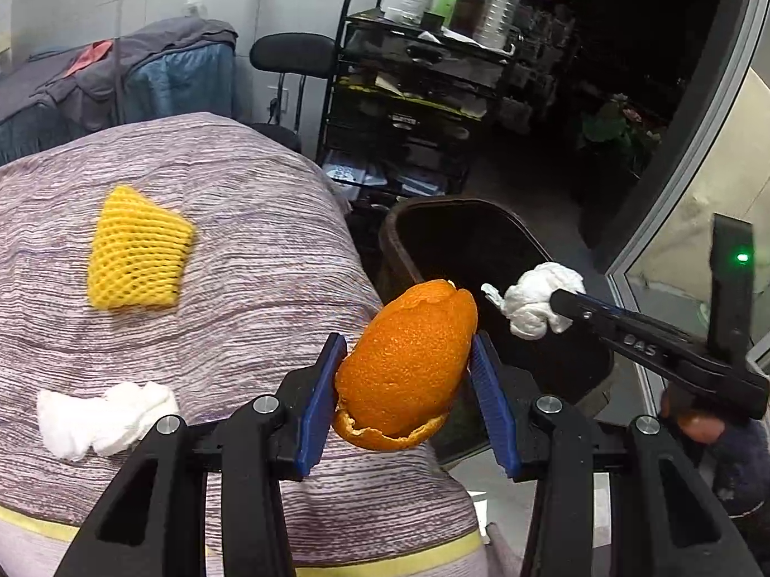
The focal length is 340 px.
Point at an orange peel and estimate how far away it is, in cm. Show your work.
Pixel: (406, 365)
Opposite edges: (355, 345), (459, 386)
Size in the image = sqrt((459 - 355)^2 + (386 - 345)^2) = 112 px
True size: about 3.4 cm
Depth = focal length * true size / size in the image = 340 * 3.4 / 112 = 10.3 cm
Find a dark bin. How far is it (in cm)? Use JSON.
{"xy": [409, 225], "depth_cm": 42.1}
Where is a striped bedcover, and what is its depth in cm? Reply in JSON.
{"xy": [242, 281], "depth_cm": 20.9}
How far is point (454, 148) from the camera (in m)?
0.730
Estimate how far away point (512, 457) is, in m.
0.062
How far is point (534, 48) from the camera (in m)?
2.244
